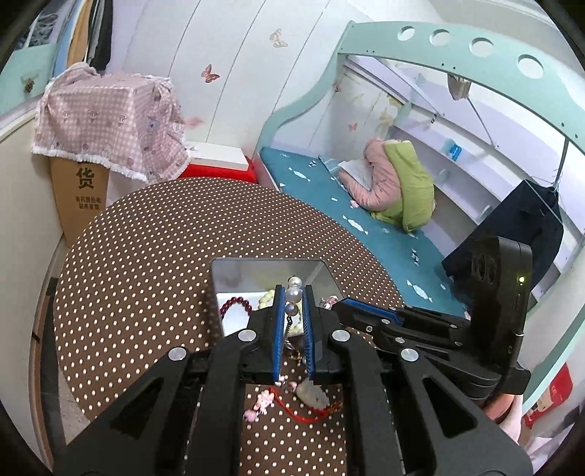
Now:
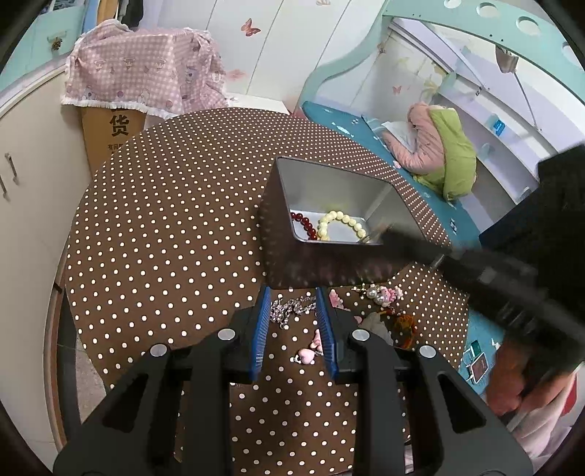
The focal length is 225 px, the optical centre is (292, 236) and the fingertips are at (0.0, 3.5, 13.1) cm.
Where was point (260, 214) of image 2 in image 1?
[206, 299]
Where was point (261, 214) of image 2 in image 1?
[207, 300]
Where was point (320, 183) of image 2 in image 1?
[259, 267]
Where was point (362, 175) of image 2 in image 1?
[295, 259]
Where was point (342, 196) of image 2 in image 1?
[282, 272]
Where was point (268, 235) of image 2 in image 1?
[213, 319]
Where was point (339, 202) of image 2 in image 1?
[279, 277]
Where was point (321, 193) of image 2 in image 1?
[261, 273]
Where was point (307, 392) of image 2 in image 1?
[255, 441]
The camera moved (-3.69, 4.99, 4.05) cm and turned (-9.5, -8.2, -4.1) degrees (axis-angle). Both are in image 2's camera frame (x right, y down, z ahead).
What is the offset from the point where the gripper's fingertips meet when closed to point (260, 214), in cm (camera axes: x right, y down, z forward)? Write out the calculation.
Same point in image 1: (206, 299)
Lens distortion: too large to triangulate
Depth by eye ≈ 22.1 cm
Right of the camera = (x - centre x) · depth / focal length = (260 - 292) · 22.1 / 225 = -3.1 cm
Down from the camera = (y - centre y) · depth / focal length = (214 - 236) · 22.1 / 225 = -2.2 cm
Offset = (right, down, depth) - fingertips = (-3.1, -2.2, 22.1) - (0.0, 3.5, 13.1) = (-3.1, -5.7, 9.0) cm
Between the fingers? no
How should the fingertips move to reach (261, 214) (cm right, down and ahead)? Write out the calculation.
Same point in image 1: (207, 300)
Lens distortion: too large to triangulate
Depth by eye ≈ 21.7 cm
Right of the camera = (x - centre x) · depth / focal length = (261 - 292) · 21.7 / 225 = -3.0 cm
Down from the camera = (y - centre y) · depth / focal length = (214 - 236) · 21.7 / 225 = -2.1 cm
Offset = (right, down, depth) - fingertips = (-3.0, -2.1, 21.7) - (0.0, 3.5, 13.1) = (-3.0, -5.6, 8.6) cm
Between the fingers? no
